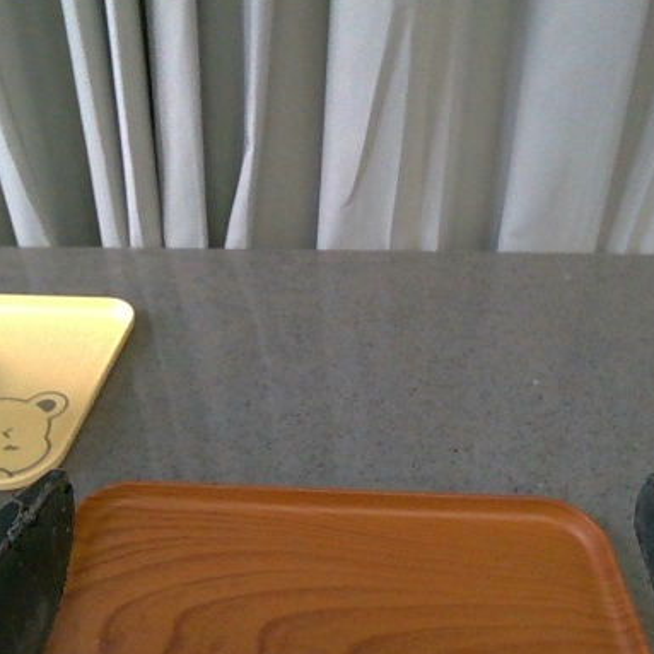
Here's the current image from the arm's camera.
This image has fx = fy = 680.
sideways + vertical offset from gripper axis to the wood-grain tray at (233,613)
[metres] -> left 0.043 metres / down 0.227 metres
how far ahead along the gripper direction is the wood-grain tray at (233,613)
[metres] -> ~0.155 metres
